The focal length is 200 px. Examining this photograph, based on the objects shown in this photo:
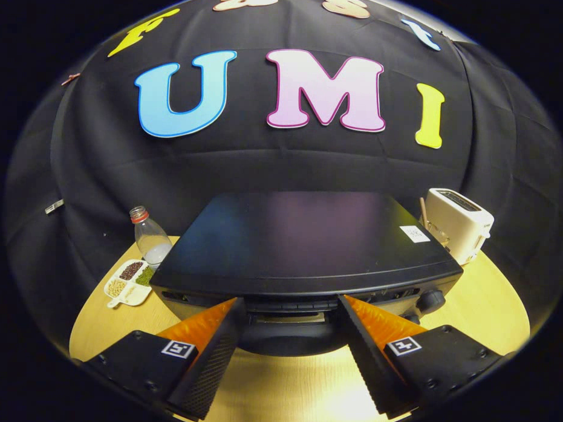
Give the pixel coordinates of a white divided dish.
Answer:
(129, 283)

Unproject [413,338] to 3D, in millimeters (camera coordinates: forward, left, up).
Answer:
(56, -60, -67)

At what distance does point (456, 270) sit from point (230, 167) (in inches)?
21.96

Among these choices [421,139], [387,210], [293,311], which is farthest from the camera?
[421,139]

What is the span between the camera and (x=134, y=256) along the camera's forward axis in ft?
1.44

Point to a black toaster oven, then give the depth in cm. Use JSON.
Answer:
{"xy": [299, 243], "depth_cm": 19.7}

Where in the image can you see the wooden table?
(481, 302)

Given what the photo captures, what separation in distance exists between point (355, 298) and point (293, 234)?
4.13 inches

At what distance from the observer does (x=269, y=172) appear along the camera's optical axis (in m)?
0.56

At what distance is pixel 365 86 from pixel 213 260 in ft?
2.10

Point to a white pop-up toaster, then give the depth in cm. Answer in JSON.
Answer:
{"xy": [460, 224], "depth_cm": 31.9}

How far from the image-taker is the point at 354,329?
0.298ft

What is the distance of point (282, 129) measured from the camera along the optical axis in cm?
50.2

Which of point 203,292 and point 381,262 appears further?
point 381,262

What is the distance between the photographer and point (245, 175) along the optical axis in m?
0.55

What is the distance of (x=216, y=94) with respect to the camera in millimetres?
433

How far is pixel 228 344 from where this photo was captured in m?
0.09

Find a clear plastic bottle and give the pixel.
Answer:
[149,239]

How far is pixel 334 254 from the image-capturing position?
0.583 feet

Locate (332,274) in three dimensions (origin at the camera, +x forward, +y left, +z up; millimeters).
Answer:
(155, -43, -61)

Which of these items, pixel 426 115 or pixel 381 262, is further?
pixel 426 115

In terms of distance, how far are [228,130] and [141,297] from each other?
514 mm
